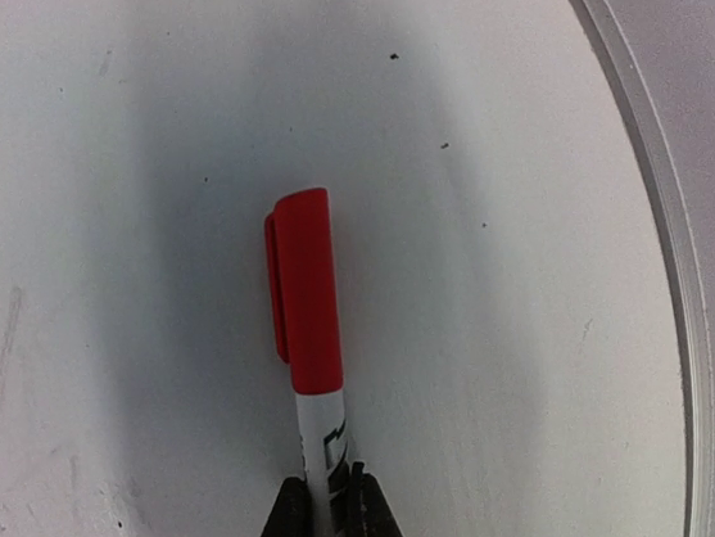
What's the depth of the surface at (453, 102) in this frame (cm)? approx. 10.4 cm
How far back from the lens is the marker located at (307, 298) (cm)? approx. 8.5 cm
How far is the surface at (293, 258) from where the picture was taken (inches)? approx. 3.3 in
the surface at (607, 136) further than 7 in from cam no
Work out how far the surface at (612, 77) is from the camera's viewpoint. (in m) approx. 0.108 m
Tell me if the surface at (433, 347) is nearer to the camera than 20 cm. yes
